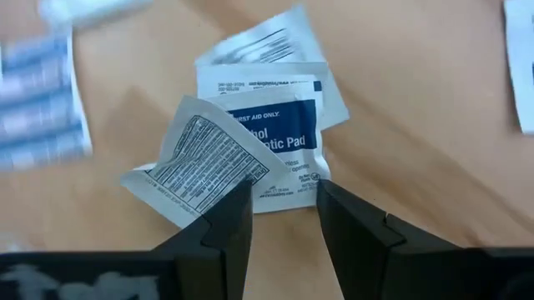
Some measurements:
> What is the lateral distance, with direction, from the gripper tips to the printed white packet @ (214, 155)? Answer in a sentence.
The left-right offset of the printed white packet @ (214, 155) with respect to the end effector is 3.1 cm left.
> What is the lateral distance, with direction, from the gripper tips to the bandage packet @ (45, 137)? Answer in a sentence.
The left-right offset of the bandage packet @ (45, 137) with respect to the end effector is 11.2 cm left.
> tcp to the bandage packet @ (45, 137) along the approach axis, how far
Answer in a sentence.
For the fingertips to be even with the bandage packet @ (45, 137), the arm must advance 2.3 cm.
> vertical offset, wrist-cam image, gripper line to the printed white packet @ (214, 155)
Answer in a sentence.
To line the gripper up with the printed white packet @ (214, 155) in its own frame, it must move 1.5 cm up.
